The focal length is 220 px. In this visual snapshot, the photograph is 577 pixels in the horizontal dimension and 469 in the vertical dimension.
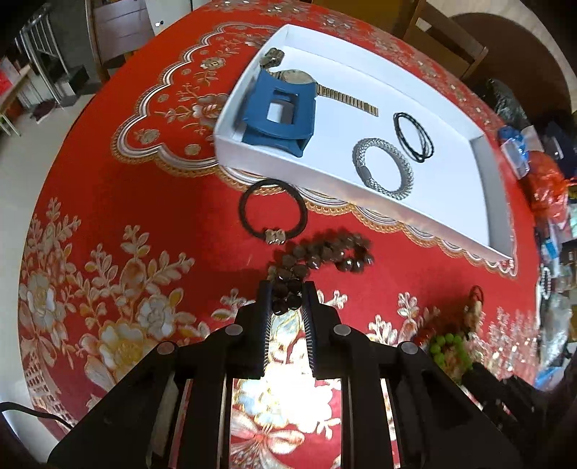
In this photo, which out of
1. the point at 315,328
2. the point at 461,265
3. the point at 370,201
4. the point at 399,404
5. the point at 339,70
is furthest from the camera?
the point at 339,70

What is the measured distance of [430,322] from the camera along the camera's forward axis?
15.5cm

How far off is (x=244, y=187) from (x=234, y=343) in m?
0.105

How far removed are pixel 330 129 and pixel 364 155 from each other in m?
0.037

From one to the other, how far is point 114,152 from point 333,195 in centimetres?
18.2

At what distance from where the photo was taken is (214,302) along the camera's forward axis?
127mm

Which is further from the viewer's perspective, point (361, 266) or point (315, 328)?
point (361, 266)

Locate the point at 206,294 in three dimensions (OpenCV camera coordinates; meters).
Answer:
(-0.049, 0.035, 0.127)

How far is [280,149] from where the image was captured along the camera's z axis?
0.154 metres

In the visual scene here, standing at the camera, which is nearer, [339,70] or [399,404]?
[399,404]

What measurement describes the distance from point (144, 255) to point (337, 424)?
185 mm

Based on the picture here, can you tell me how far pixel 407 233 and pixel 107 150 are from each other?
266 mm

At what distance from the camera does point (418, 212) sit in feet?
0.451

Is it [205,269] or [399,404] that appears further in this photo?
[205,269]

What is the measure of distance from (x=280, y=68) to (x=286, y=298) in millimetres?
223

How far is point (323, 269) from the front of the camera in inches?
5.75

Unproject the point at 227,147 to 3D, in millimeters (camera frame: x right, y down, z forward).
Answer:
(-35, -53, 123)

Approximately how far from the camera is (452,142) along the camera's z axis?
0.226 meters

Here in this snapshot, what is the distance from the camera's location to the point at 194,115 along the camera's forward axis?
15.4 centimetres

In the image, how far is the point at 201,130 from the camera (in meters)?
0.152

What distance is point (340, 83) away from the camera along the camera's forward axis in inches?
7.74

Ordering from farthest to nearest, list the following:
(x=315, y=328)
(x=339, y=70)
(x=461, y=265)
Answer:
1. (x=339, y=70)
2. (x=461, y=265)
3. (x=315, y=328)

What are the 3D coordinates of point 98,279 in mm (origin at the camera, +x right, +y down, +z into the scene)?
(-129, 30, 111)
